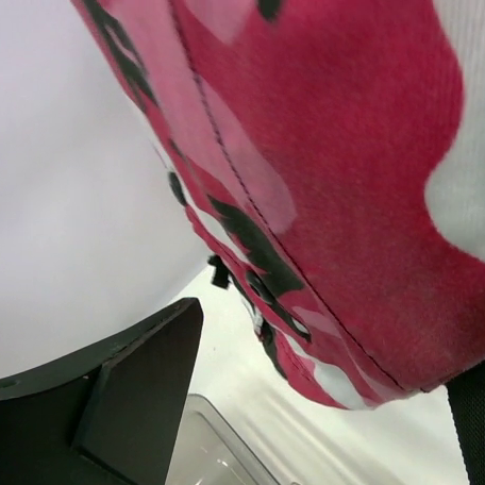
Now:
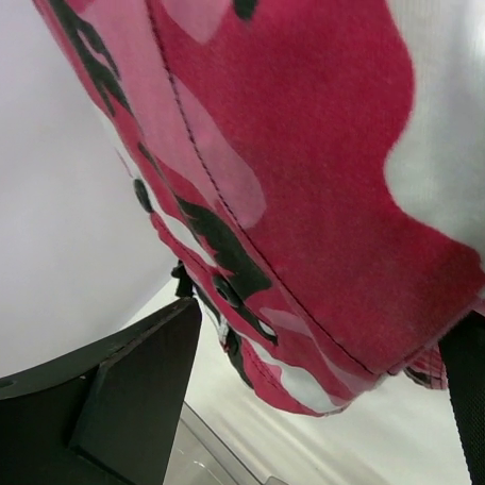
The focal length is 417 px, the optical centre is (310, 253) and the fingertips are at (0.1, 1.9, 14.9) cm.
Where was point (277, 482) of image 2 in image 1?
out of view
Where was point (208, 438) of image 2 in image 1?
[231, 438]
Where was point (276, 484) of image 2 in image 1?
out of view
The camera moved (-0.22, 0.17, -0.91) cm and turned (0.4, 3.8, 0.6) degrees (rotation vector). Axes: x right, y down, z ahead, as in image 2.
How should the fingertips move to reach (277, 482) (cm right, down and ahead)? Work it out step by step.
In image 1: out of view, so can't triangulate
Depth ≈ 30.3 cm
Right of the camera ≈ -2.5 cm
Down from the camera ≈ 16.8 cm
Offset = (right, down, depth) - fingertips = (-2.5, 16.8, 30.3) - (0.1, 1.9, 14.9) = (-2.6, 14.9, 15.4) cm
Would the fingertips close on that exact spot? no
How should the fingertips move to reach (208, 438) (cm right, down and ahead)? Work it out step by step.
In image 1: (231, 438)
Lens distortion: small
With the camera's turn undone = (231, 438) rotated by (-0.4, -3.8, -0.6) degrees = (204, 445)
Shift in y = 445 - 438 = 7 px, too small to triangulate
Depth ≈ 36.0 cm
Right of the camera ≈ -8.9 cm
Down from the camera ≈ 16.1 cm
Offset = (right, down, depth) - fingertips = (-8.9, 16.1, 36.0) - (0.1, 1.9, 14.9) = (-9.0, 14.2, 21.1) cm
Would the fingertips close on that exact spot? no
